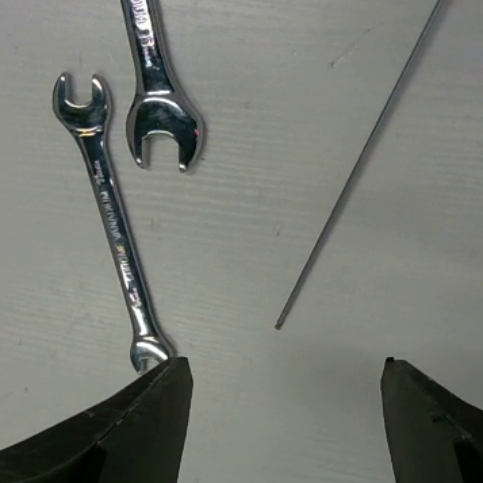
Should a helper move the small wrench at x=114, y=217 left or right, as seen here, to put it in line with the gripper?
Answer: right
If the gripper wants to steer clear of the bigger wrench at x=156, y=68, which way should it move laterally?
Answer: right
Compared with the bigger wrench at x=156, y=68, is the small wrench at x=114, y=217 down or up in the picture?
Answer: down
